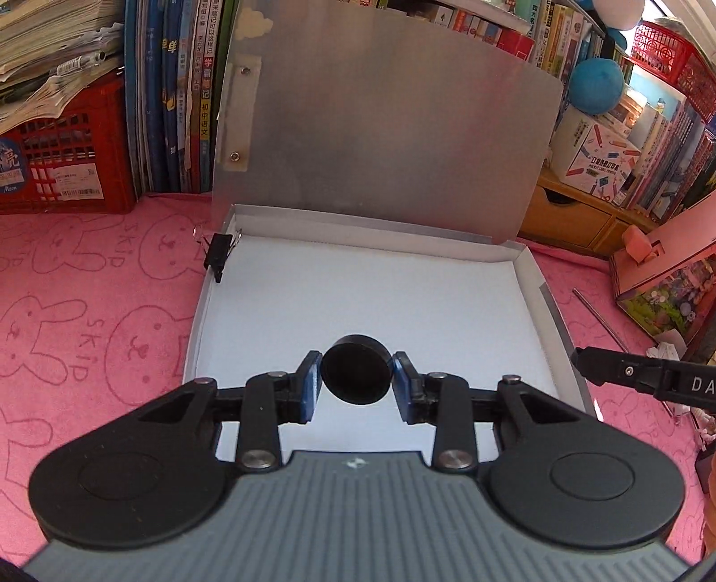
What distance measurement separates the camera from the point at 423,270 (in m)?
0.312

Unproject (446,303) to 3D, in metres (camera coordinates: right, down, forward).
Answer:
(0.079, 0.019, 0.291)

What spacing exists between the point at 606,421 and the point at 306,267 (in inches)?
13.19

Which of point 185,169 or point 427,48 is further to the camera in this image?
point 185,169

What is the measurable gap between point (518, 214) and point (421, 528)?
0.349m

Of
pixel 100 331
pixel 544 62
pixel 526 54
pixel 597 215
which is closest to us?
pixel 100 331

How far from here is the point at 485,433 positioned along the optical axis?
21.9 centimetres

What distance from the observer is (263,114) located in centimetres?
24.7

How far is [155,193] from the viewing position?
0.294 m

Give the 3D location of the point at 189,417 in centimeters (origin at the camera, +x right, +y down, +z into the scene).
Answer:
(-4.2, 3.4, 7.1)

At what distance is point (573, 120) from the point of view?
1.065ft

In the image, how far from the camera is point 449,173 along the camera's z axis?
0.302 metres

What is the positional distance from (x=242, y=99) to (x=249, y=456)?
0.266 meters

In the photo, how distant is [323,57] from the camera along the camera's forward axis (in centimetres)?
23.1

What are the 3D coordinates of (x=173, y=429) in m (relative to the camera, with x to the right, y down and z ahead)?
(-0.043, 0.034, 0.064)

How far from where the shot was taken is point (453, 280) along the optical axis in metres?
0.311

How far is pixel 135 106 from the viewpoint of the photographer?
0.217 metres

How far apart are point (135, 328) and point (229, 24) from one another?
0.254 metres

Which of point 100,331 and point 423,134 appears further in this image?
point 423,134

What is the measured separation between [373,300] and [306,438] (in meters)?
0.126

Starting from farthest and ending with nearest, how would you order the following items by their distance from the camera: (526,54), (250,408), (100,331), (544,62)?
(544,62)
(526,54)
(100,331)
(250,408)

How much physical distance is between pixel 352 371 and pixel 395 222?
0.185 m
